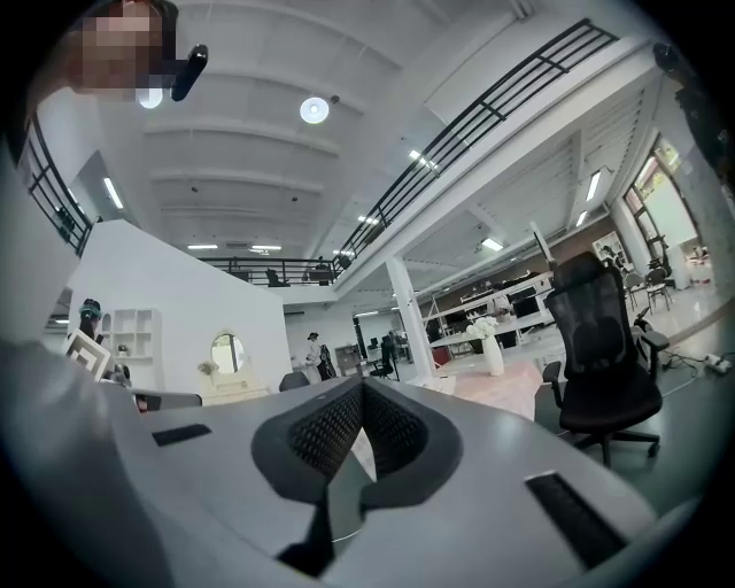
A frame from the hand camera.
camera depth of pixel [222, 280]: 7 ft.
pixel [270, 255] distance to camera: 25 ft.
pixel [291, 161] depth from viewpoint: 14 ft.
distance pixel [270, 255] to pixel [258, 342]: 21 ft.
Euclidean distance pixel [219, 349] to pixel [222, 280]: 3 ft.
pixel [219, 349]/pixel [325, 292] farther from lens: Pixel [325, 292].
